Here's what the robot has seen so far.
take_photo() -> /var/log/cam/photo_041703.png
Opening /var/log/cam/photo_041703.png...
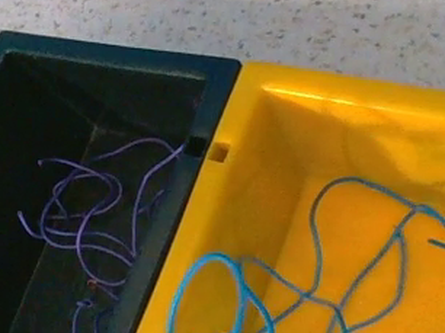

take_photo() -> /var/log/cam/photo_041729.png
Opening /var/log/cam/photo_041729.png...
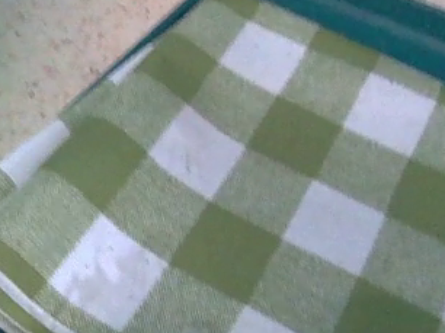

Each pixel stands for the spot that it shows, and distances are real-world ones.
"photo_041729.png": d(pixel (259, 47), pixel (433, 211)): 8.2 cm.
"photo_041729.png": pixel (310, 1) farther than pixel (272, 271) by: 8.9 cm.
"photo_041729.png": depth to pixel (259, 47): 21.0 cm.
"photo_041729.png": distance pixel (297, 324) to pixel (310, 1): 14.9 cm.
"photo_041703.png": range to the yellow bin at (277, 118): 20.7 cm.
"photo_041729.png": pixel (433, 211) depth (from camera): 18.0 cm.
